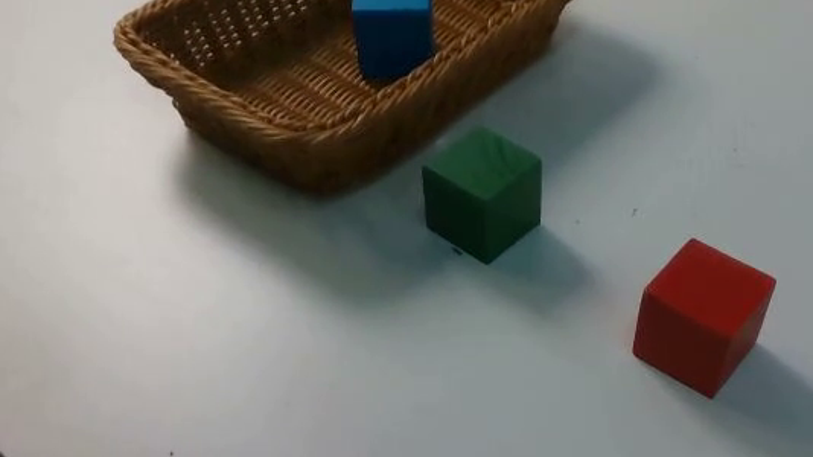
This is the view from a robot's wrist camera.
### How wide should I open the fingers to get around the green cube at (483, 192)?
A. 0.22 meters
B. 0.08 meters
C. 0.13 meters
D. 0.38 meters
B

### Estimate the distance between the camera and the basket.
A. 0.51 meters
B. 0.27 meters
A

### Is the blue cube at (392, 23) farther from the camera than the green cube at (483, 192), or is it the other way around?
A. the blue cube
B. the green cube
A

